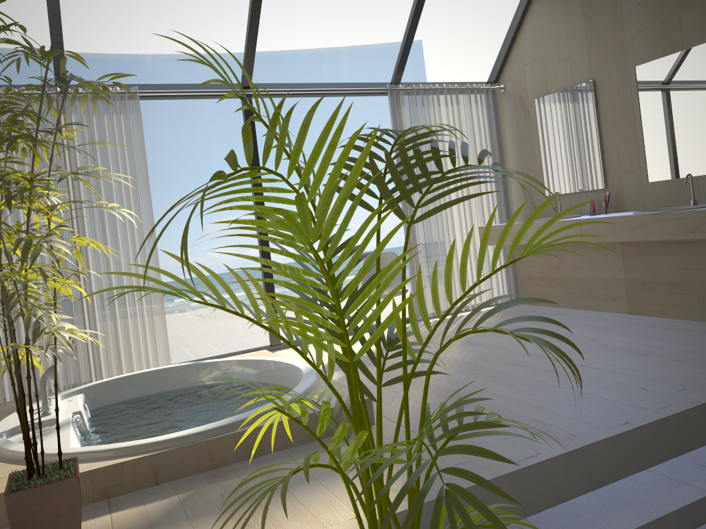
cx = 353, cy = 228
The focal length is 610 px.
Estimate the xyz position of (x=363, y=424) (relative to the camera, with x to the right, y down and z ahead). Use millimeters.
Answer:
(22, 401, 1244)

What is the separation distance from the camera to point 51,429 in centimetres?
285

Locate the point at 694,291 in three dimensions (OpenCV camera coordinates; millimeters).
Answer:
(2316, 433, 4138)

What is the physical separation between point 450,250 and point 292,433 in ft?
5.88

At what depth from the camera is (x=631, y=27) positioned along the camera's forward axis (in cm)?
451

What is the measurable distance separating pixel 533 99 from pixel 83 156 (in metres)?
3.78

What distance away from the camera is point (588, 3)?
483 cm

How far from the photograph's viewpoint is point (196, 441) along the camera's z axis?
248 centimetres

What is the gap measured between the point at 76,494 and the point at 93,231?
8.84 ft

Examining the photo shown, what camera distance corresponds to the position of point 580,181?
507 centimetres

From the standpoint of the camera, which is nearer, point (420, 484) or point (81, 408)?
point (420, 484)

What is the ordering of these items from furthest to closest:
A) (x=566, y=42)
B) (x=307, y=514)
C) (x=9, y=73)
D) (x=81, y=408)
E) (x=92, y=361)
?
(x=9, y=73) > (x=566, y=42) > (x=92, y=361) > (x=81, y=408) > (x=307, y=514)

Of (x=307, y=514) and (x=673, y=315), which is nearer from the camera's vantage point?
(x=307, y=514)

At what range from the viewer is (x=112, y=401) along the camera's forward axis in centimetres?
371

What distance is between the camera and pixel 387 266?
1003 mm

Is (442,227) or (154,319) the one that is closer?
(154,319)

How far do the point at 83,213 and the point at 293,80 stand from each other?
1188 centimetres

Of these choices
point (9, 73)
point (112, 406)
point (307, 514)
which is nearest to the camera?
point (307, 514)

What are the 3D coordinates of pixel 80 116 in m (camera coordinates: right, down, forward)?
(-1.89, -0.77, 4.24)

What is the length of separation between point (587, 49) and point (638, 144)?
91 centimetres

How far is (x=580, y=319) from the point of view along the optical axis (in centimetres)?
466

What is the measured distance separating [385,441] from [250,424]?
579 millimetres

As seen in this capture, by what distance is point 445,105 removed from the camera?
5.55 metres
